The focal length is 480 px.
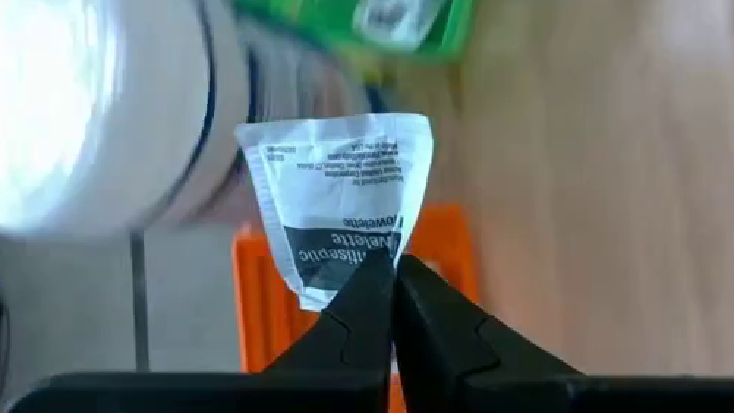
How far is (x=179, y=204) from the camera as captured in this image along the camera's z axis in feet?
0.536

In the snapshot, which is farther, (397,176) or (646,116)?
(646,116)

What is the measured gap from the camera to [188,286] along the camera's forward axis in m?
1.641

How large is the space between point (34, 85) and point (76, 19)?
1.03 inches

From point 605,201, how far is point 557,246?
0.115 ft

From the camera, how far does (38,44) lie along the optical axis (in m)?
0.135

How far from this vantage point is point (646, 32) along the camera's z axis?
0.244 meters

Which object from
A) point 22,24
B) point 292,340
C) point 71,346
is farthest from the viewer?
point 71,346

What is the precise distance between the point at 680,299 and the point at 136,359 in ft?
6.295

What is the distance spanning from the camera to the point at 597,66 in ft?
0.838

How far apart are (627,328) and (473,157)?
0.124 m

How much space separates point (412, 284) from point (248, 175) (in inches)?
4.20

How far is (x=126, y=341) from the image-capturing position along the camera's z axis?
1.801 meters

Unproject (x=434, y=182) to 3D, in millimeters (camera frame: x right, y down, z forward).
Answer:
(42, -15, 299)

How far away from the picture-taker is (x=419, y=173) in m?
0.098

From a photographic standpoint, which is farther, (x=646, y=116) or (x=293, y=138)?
(x=646, y=116)

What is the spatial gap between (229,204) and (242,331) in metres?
0.144

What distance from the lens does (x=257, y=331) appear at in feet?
0.994

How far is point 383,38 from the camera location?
0.990 ft

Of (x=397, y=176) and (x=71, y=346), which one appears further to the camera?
(x=71, y=346)

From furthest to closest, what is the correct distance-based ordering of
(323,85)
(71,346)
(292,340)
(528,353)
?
(71,346), (292,340), (323,85), (528,353)

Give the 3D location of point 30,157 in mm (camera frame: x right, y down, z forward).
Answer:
(-102, -15, 140)

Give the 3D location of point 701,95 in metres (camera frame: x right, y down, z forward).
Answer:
(0.165, -0.055, 0.234)
